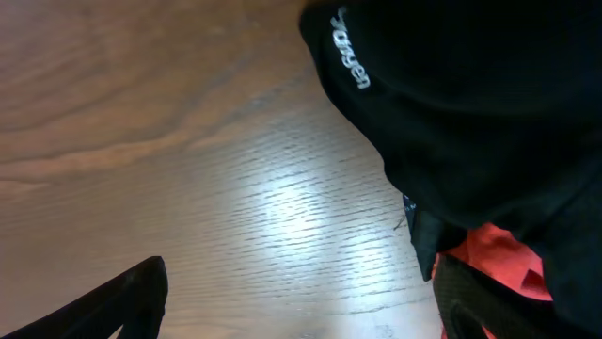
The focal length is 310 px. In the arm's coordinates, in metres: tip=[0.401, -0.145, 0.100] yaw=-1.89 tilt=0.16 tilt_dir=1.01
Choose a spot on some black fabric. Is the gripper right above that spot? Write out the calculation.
Black fabric: pixel (475, 109)
Where the gripper would land: (325, 157)
Offset right in the image ≈ 0.070 m
Offset up in the image ≈ 0.041 m
Image right, in the arm's axes = (cos(yaw), sin(yaw)) = (cos(-1.89), sin(-1.89)) = (-0.314, -0.949)
Image up, in the arm's axes = (-sin(yaw), cos(yaw)) = (0.949, -0.314)
Move = offset right * image right + offset up * image up = 0.070 * (-0.314, -0.949) + 0.041 * (0.949, -0.314) = (0.017, -0.079) m
Target = tip + move = (0.401, -0.145) + (0.017, -0.079) = (0.418, -0.224) m
Distance to move = sqrt(0.017^2 + (-0.079)^2) = 0.081 m
Lined up (within 0.02 m)? 0.081 >= 0.02, so no
